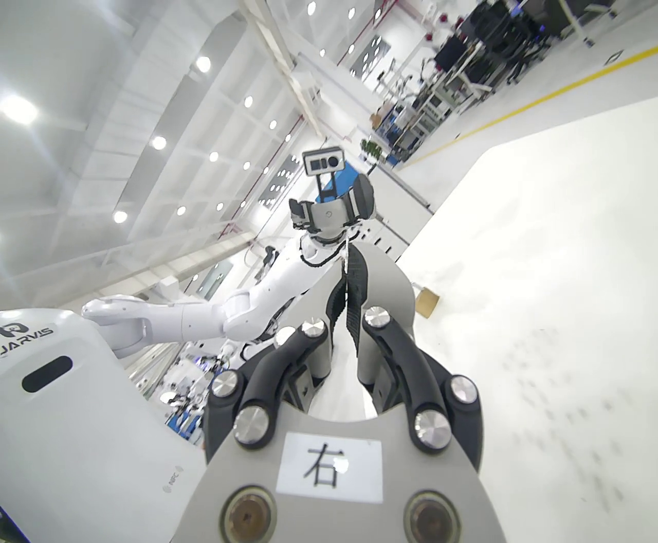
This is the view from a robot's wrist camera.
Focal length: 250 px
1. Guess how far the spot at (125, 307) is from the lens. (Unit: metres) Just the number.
0.465
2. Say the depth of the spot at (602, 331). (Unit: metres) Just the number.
0.177
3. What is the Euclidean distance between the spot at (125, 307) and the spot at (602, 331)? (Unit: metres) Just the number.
0.696
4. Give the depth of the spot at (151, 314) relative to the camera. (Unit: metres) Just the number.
0.481
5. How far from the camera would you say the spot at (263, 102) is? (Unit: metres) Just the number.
4.725
